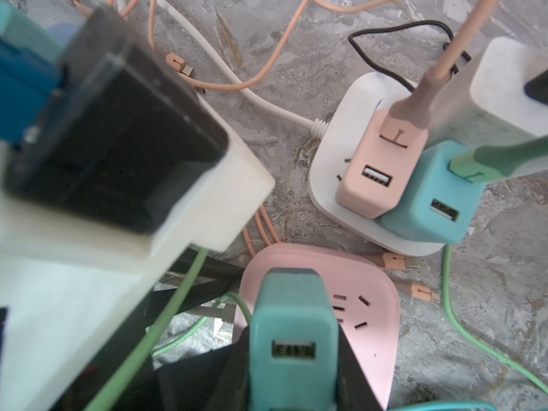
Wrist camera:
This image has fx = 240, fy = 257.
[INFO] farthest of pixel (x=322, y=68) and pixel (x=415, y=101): Pixel (x=322, y=68).
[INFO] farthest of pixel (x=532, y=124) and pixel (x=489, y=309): Pixel (x=489, y=309).
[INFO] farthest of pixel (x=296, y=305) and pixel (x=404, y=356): Pixel (x=404, y=356).
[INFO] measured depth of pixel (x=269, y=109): 18.3 centimetres.
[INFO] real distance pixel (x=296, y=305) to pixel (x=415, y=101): 7.3 centimetres.
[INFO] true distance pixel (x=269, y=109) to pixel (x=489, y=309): 21.2 centimetres.
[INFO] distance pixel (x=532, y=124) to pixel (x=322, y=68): 13.7 centimetres.
